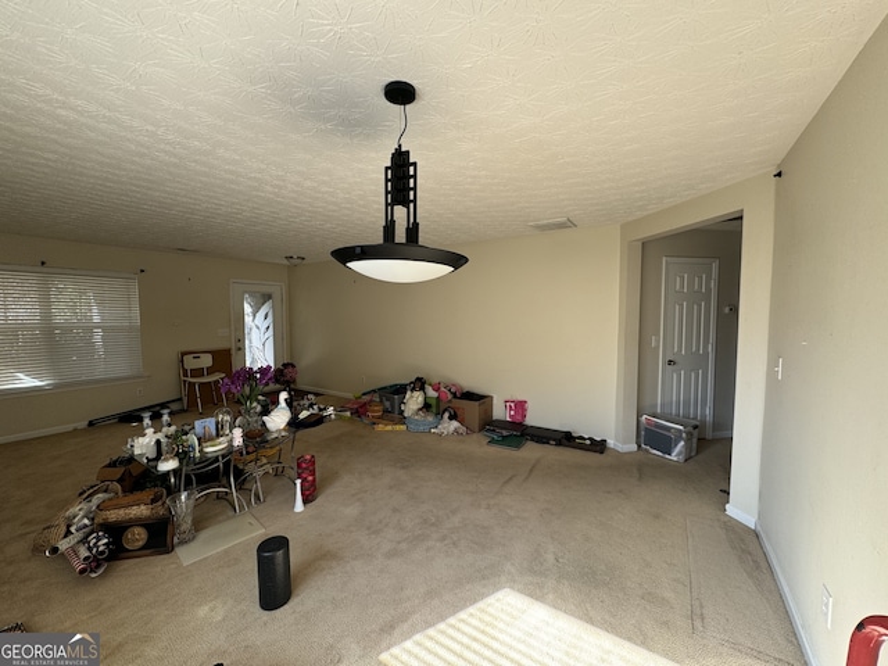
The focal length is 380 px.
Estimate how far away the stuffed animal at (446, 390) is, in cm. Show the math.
Endpoints: (430, 387), (463, 391)
Actual size: about 42.2 cm
Apparent size = sqrt((463 - 430)^2 + (391 - 387)^2) = 33 px
Distance from the camera = focal length * actual size / apparent size = 380 * 42.2 / 33 = 485.9 cm
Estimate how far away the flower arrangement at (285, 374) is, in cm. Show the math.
Endpoints: (285, 361), (285, 388)
Actual size: about 30.6 cm
Apparent size = 388 - 361 = 27 px
Distance from the camera = focal length * actual size / apparent size = 380 * 30.6 / 27 = 430.7 cm
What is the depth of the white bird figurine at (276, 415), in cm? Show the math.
Endpoints: (289, 396), (266, 428)
Actual size: about 28.9 cm
Apparent size = sqrt((289 - 266)^2 + (428 - 396)^2) = 39 px
Distance from the camera = focal length * actual size / apparent size = 380 * 28.9 / 39 = 281.6 cm
